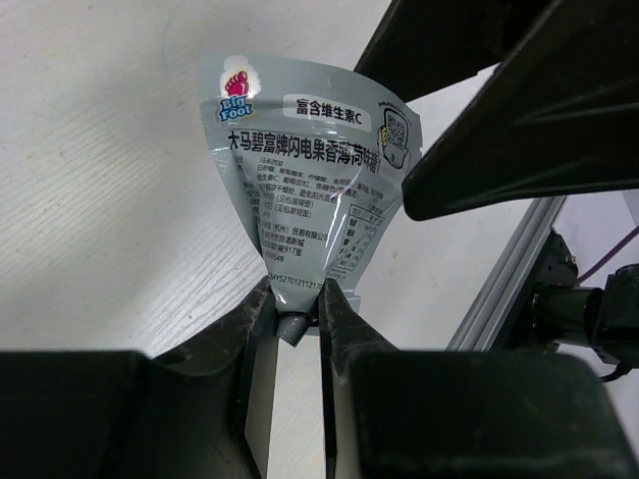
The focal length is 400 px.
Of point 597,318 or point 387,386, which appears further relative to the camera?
point 597,318

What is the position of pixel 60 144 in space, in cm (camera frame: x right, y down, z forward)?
(-13.8, -5.1, 21.0)

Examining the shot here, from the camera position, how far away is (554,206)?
48.6cm

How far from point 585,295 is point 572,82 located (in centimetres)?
38.4

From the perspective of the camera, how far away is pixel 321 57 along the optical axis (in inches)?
12.17

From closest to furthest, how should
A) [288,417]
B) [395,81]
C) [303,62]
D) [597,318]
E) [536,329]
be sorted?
[303,62] < [395,81] < [288,417] < [597,318] < [536,329]

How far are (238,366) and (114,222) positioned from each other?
18.5 centimetres

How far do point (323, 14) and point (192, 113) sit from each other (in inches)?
5.57

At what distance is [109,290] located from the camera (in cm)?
21.9

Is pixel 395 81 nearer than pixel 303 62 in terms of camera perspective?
No

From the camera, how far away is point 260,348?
90 millimetres

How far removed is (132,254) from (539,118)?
0.21m

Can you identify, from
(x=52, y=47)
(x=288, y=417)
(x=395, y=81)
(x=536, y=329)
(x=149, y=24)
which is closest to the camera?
(x=395, y=81)

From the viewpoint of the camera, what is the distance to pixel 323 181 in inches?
5.00

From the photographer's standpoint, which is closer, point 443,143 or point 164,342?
point 443,143

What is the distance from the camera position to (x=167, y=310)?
23.6 centimetres

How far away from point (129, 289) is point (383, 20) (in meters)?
0.19

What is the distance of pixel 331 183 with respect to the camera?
0.13 meters

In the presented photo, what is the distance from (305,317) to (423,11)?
119mm

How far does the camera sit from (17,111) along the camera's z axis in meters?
0.20

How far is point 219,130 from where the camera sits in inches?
5.07

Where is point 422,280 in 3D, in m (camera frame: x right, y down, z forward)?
(0.092, 0.037, 0.357)

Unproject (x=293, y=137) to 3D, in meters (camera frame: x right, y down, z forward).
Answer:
(-0.008, -0.032, 0.125)
